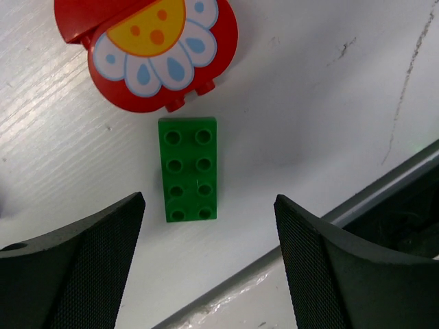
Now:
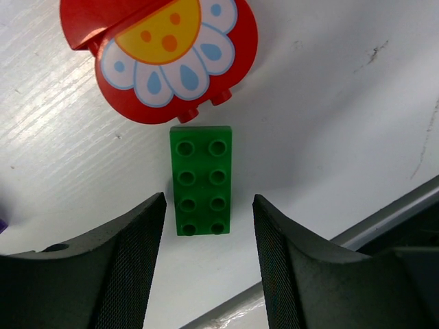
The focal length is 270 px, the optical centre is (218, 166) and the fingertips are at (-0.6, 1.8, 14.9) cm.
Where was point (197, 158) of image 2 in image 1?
[184, 147]
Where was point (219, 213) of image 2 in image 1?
[206, 199]
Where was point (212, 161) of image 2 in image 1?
[199, 149]
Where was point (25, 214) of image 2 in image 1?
[17, 206]
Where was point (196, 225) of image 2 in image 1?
[184, 212]
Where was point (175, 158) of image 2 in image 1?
[164, 147]
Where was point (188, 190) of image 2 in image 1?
[176, 177]
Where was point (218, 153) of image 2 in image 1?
[204, 141]
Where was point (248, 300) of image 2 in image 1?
[236, 285]
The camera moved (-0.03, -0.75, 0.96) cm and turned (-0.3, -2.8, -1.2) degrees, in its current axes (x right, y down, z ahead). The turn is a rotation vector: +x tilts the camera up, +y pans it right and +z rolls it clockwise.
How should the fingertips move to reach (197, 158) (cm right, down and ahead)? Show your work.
In image 1: (184, 147)
Lens distortion: small
With the camera's turn undone = (184, 147) rotated by (0.3, 2.8, 1.2) degrees = (198, 145)
Parallax in y = 145 − 158 = -13 px
Pixels from centre = 145 − 166 = -21 px
Depth = (focal length × move down − pixels from centre × move ahead) / parallax = (270 × (-0.75) − (-21) × 0.96) / (-13) = (-202.5 − (-20.16)) / (-13) = -182.34 / (-13) = 14.0 cm
Right of the camera = (x − centre x) × depth / focal length = (197 − 218) × 14.0 / 270 = -1.1 cm
Down from the camera = (y − centre y) × depth / focal length = (158 − 166) × 14.0 / 270 = -0.4 cm
From the fingertips = (right, down, depth) − fingertips = (-1.1, -0.4, 14.0) − (-0.6, 1.8, 14.9) = (-0.5, -2.2, -0.9) cm
Between the fingers? no
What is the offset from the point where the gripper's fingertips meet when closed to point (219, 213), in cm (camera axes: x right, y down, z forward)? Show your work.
In image 1: (206, 199)
Lens distortion: small
With the camera's turn undone = (206, 199) rotated by (0.3, 2.8, 1.2) degrees = (219, 197)
Parallax in y = 197 − 213 = -16 px
Pixels from centre = 197 − 166 = 31 px
Depth = (focal length × move down − pixels from centre × move ahead) / parallax = (270 × (-0.75) − 31 × 0.96) / (-16) = (-202.5 − 29.76) / (-16) = -232.26 / (-16) = 14.5 cm
Right of the camera = (x − centre x) × depth / focal length = (219 − 218) × 14.5 / 270 = 0.1 cm
Down from the camera = (y − centre y) × depth / focal length = (213 − 166) × 14.5 / 270 = 2.5 cm
From the fingertips = (right, down, depth) − fingertips = (0.1, 2.5, 14.5) − (-0.6, 1.8, 14.9) = (0.7, 0.7, -0.4) cm
Between the fingers? yes
